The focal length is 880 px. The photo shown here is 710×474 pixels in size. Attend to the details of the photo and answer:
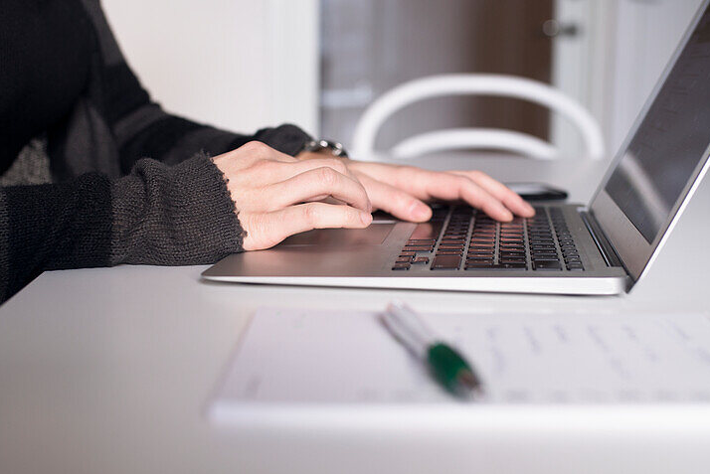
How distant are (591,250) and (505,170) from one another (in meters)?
0.61

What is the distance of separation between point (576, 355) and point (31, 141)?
0.85m

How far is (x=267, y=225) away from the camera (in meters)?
0.61

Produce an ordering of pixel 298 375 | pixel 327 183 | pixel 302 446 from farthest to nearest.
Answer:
pixel 327 183, pixel 298 375, pixel 302 446

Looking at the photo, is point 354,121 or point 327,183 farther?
point 354,121

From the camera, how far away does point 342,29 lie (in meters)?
3.30

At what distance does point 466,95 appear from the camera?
3.47 m

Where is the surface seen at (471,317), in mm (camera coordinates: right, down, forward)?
(59, 41, 441)

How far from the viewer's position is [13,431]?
32cm

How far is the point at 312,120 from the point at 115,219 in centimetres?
230

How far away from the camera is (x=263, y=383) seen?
0.35m

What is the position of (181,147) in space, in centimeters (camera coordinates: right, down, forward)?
(-20, -10, 102)

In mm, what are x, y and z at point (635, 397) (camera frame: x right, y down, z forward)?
(107, 62, 328)

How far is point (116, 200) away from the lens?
0.58 metres

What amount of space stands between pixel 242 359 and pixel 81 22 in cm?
79

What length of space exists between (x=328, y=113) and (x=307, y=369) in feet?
9.78

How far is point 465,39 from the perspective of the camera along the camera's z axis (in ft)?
10.9

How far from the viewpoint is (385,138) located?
352 cm

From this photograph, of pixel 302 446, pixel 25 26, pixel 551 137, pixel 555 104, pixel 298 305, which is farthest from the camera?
pixel 551 137

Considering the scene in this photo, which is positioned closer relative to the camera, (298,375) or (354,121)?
(298,375)

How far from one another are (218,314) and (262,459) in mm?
184

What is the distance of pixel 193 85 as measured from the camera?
2541mm

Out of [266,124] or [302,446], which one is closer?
[302,446]
